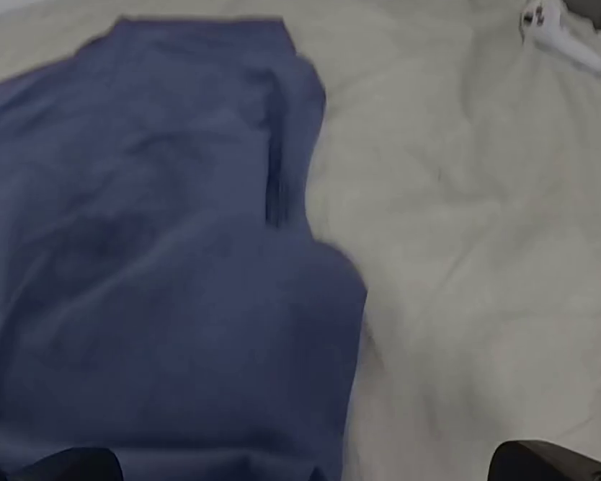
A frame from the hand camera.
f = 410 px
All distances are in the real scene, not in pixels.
Q: If I drew a straight line from point (477, 148) to point (163, 424), how long would it be?
A: Straight line: 266 millimetres.
Q: How much more distant from the viewpoint is point (353, 46) than point (163, 424)?
A: Estimated 220 millimetres.
Q: Which would the camera see as farther away: point (468, 110) or point (222, 186)?
A: Point (468, 110) is further.
Q: what depth is point (74, 122) at
A: It's 318 millimetres away.
Q: Is point (49, 300) farther from the camera than point (477, 148)? Answer yes or no.
A: no
Q: Measure how far point (74, 122) and point (222, 186) are from each other.
A: 181 millimetres
